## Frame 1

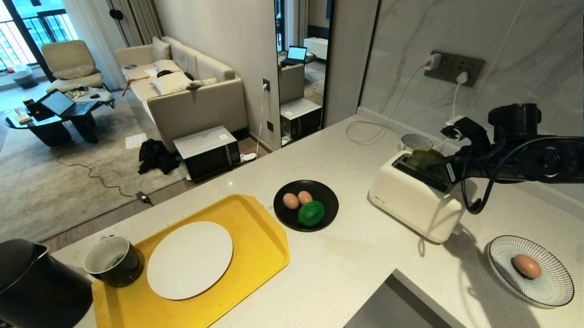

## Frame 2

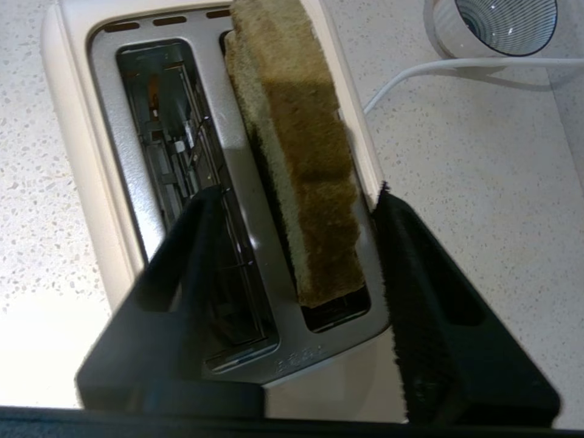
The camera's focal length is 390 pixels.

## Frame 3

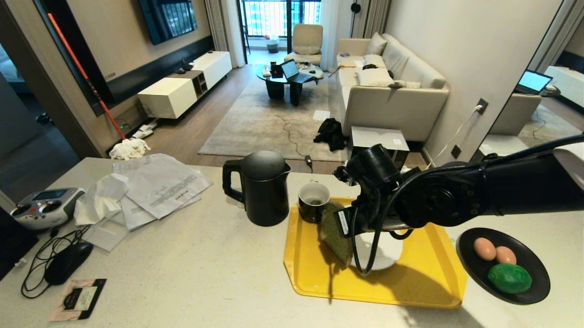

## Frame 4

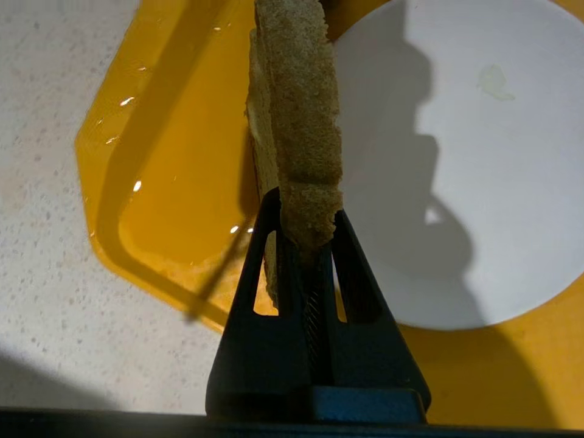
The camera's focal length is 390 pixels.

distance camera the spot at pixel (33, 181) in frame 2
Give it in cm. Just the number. 27.0
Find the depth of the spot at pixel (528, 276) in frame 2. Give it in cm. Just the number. 42.1
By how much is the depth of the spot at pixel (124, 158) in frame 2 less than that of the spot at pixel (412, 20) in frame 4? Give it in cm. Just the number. 8.2
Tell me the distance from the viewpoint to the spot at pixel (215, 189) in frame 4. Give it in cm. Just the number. 25.5
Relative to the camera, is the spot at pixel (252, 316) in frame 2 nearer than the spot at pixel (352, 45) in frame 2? yes
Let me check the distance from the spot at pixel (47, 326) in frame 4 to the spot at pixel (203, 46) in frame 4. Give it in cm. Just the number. 22.4
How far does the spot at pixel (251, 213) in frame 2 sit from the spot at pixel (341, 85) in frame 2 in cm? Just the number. 7.0
